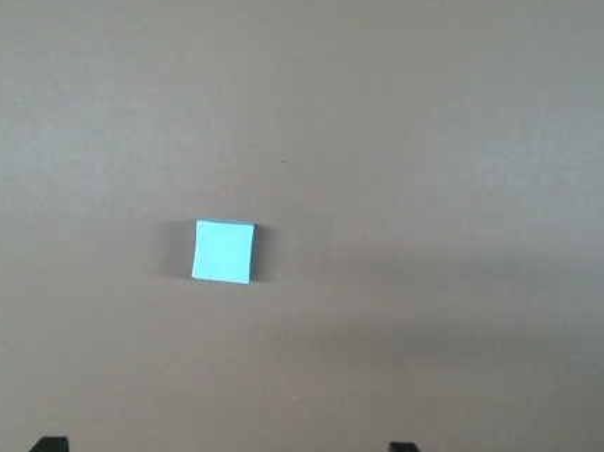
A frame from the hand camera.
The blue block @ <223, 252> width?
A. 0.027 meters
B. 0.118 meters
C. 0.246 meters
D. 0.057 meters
D
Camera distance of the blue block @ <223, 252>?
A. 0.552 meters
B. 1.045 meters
A
